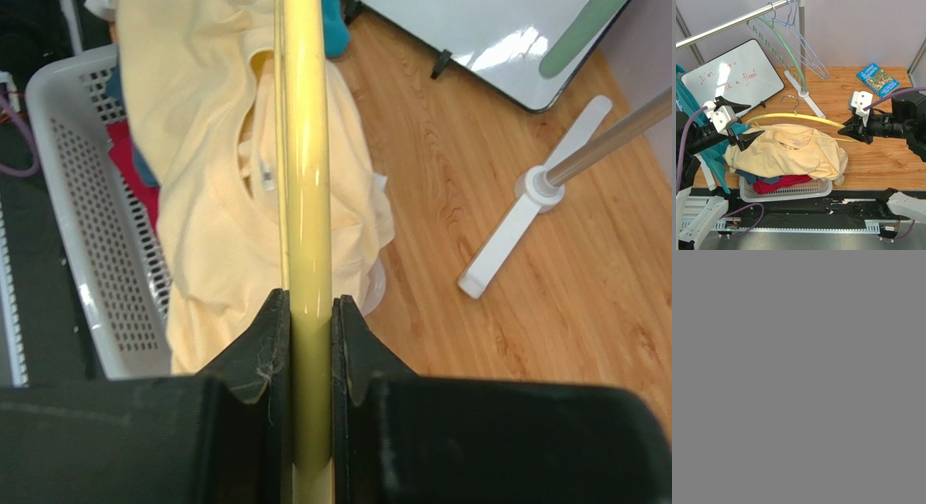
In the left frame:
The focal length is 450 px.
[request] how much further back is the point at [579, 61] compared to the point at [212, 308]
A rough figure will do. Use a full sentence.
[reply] Relative to the camera, the point at [579, 61] is deeper than the point at [212, 308] by 25 cm.
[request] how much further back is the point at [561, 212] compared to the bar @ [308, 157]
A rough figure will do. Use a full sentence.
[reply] Relative to the camera, the point at [561, 212] is deeper than the bar @ [308, 157] by 51 cm.
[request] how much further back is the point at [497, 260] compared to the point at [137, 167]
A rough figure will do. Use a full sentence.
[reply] Relative to the camera, the point at [497, 260] is deeper than the point at [137, 167] by 11 cm.
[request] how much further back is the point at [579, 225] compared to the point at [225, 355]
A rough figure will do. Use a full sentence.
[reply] Relative to the camera, the point at [579, 225] is deeper than the point at [225, 355] by 53 cm.
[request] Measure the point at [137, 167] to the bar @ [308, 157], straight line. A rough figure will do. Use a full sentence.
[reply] The distance separating the point at [137, 167] and the bar @ [308, 157] is roughly 40 cm.
